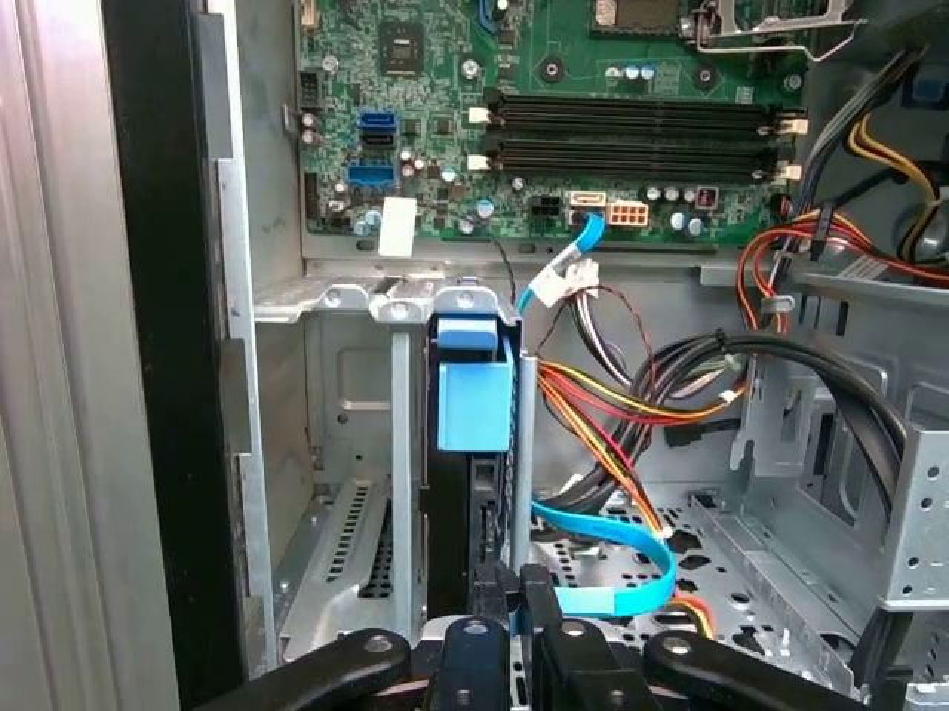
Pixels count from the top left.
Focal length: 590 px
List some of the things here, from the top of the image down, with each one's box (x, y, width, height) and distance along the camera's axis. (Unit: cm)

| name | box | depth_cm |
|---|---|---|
| green motherboard | [298, 0, 507, 247] | 27.3 |
| black cable bundle | [773, 49, 151, 243] | 27.1 |
| yellow and red wire | [735, 210, 214, 123] | 26.5 |
| blue flat cable | [516, 212, 90, 101] | 25.1 |
| black cable bundle | [544, 332, 362, 181] | 22.3 |
| yellow and red wire | [540, 360, 206, 65] | 25.3 |
| yellow and red wire | [538, 361, 177, 277] | 26.8 |
| blue flat cable | [532, 501, 144, 117] | 15.6 |

